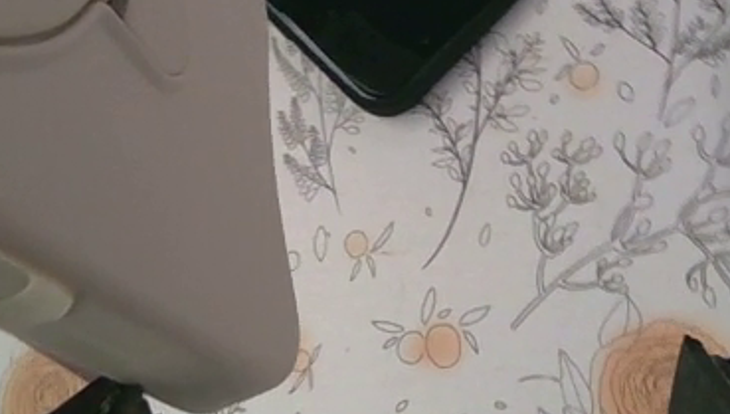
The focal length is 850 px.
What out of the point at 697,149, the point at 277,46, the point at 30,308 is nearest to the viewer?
the point at 30,308

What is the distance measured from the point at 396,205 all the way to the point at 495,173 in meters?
0.03

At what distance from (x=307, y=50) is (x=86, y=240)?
0.21 meters

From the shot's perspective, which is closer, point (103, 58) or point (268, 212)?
point (103, 58)

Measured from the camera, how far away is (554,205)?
10.09 inches

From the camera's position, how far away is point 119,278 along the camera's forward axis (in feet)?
0.28

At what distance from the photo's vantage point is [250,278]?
109 millimetres

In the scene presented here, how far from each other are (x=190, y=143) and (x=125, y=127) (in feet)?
0.05

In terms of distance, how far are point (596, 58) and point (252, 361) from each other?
0.19 meters

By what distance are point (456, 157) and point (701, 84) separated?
7.8 cm

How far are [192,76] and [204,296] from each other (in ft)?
0.09

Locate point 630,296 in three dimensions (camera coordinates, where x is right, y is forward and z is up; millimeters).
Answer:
(76, 244, -25)

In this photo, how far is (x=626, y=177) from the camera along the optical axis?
250mm

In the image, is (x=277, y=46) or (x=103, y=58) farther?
(x=277, y=46)

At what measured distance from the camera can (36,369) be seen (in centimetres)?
30.8

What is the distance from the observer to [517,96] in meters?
0.27

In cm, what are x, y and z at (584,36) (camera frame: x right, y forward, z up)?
(7.0, 26.2, 5.4)

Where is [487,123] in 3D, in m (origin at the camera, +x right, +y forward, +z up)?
(0.039, 0.268, 0.027)

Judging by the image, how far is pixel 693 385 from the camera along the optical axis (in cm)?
9.3

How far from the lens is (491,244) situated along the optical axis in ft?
0.86

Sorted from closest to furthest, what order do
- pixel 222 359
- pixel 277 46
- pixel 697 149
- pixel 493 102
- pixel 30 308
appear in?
pixel 30 308, pixel 222 359, pixel 697 149, pixel 493 102, pixel 277 46

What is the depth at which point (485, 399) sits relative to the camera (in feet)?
0.83
